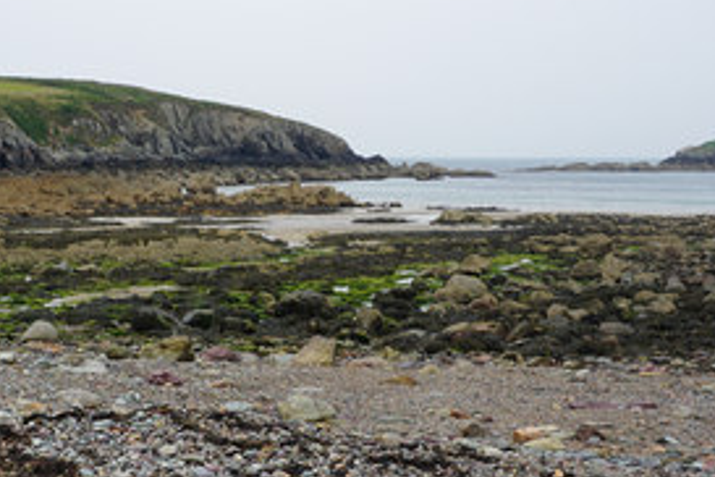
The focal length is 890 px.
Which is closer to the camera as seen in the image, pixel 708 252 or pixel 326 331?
pixel 326 331

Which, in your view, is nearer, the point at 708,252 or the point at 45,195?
the point at 708,252

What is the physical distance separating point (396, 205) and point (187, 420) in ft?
196

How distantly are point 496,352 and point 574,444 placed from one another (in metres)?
7.36

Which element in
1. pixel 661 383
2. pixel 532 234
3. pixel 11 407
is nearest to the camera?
pixel 11 407

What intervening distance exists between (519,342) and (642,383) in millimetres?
3842

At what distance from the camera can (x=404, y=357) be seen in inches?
698

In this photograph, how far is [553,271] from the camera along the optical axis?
31.5m

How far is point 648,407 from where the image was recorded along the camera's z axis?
13489mm

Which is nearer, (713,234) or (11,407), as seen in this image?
(11,407)

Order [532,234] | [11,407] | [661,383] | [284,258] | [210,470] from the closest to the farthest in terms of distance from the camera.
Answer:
[210,470] → [11,407] → [661,383] → [284,258] → [532,234]

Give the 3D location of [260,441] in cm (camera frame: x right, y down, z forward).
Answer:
(-114, 239, 1024)

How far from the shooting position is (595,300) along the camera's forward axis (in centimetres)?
2367

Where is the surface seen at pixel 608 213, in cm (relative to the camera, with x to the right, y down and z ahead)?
(1732, -151, 6512)

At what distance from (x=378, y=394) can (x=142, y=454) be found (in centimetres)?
498

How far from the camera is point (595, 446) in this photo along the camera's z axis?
1105cm

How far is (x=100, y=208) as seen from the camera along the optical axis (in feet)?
202

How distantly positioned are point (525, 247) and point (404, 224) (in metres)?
16.0

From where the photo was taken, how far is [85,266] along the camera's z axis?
99.8ft

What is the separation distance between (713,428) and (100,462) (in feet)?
26.3

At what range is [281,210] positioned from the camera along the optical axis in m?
66.0

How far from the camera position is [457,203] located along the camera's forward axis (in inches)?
3206

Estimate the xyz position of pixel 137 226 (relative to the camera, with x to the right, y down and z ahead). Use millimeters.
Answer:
(-12024, -610, 48017)
